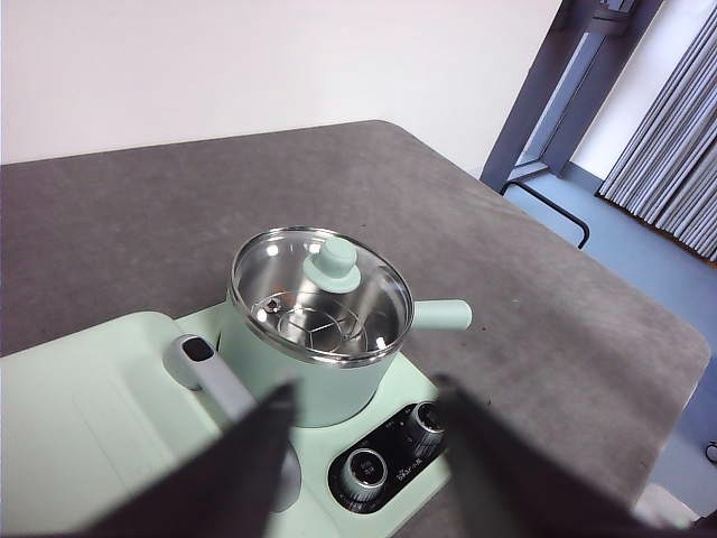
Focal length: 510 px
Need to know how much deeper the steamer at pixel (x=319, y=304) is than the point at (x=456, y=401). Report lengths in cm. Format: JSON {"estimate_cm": 30.9}
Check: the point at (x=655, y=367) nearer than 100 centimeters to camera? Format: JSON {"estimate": true}
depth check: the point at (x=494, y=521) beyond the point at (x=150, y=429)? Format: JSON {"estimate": false}
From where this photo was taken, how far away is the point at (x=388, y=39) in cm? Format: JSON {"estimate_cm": 103.3}
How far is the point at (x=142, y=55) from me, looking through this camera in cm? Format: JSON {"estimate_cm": 68.6}
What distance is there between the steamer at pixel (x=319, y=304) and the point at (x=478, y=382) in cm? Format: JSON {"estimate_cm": 28.1}
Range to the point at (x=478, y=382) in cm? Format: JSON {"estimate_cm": 61.0}
